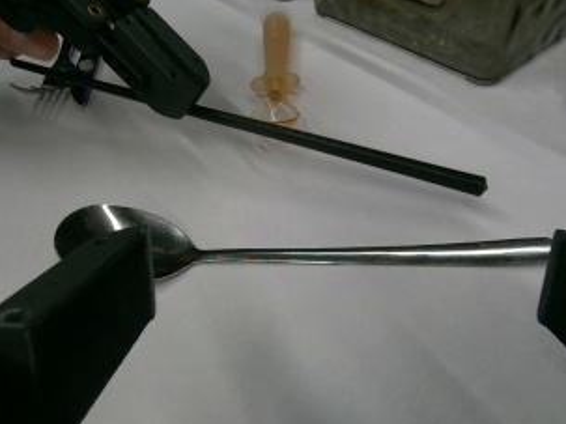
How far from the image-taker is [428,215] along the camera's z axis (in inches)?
6.31

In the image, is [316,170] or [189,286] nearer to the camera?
[189,286]

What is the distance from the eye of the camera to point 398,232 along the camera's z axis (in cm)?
15.8

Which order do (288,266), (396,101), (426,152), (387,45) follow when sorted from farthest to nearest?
(387,45) > (396,101) > (426,152) > (288,266)

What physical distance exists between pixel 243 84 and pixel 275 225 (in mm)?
113

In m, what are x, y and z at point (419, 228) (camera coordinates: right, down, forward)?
(0.054, 0.007, 0.157)

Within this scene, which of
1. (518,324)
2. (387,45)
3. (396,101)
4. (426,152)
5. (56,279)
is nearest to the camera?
(56,279)

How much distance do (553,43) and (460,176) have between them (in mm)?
134

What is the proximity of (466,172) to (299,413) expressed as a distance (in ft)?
0.350

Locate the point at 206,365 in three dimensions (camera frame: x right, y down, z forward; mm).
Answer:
(-25, 51, 137)

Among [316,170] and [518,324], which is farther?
[316,170]

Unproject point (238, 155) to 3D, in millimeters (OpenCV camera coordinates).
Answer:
(-22, -28, 203)

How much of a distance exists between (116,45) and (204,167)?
0.064 meters

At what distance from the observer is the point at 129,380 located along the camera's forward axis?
0.138 meters

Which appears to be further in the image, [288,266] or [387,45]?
[387,45]

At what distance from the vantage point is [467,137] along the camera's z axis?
0.607ft

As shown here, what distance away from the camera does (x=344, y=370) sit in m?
0.128

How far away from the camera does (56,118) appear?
25.4cm

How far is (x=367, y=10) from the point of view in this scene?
24.7cm

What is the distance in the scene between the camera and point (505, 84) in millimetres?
205

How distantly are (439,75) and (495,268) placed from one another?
0.409 ft

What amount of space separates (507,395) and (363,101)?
153mm

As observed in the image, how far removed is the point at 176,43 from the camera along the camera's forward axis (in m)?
0.176
